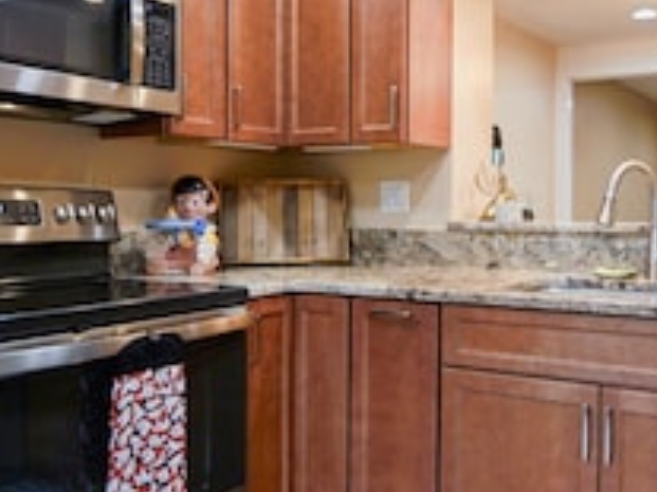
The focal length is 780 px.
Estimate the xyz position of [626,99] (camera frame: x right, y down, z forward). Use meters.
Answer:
(3.12, -1.51, 7.55)

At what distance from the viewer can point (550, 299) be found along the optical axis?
6.44ft

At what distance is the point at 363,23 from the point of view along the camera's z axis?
106 inches

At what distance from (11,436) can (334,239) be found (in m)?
1.50

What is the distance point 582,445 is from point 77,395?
1.19 metres

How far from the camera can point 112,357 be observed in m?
1.94

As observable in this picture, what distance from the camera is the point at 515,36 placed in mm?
5411

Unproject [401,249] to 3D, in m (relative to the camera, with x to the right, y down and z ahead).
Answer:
(0.31, 0.00, 3.00)

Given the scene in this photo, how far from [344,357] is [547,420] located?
2.13 ft

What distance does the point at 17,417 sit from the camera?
1797 mm

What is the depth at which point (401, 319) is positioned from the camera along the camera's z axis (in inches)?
89.3

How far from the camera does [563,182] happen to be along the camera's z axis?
6058mm

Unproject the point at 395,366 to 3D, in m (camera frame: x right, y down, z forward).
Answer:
(0.22, 0.34, 2.30)

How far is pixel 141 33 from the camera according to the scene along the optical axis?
7.57 feet

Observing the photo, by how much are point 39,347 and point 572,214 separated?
511cm

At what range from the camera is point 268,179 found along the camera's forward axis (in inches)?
124
